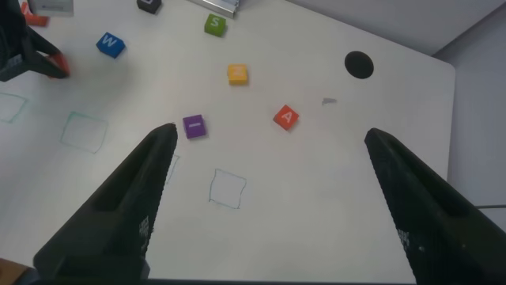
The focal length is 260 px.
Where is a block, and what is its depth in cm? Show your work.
Position in the image: (286, 117)
Endpoints: (279, 111), (294, 125)
Apparent size = √((294 − 279)² + (125 − 111)²) = 21 px
Real size ≈ 3.3 cm
Distance = focal length × real size / apparent size = 260 × 3.3 / 21 = 40.9 cm
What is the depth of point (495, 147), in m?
0.40
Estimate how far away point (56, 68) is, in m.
0.37
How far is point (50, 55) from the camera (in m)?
0.38
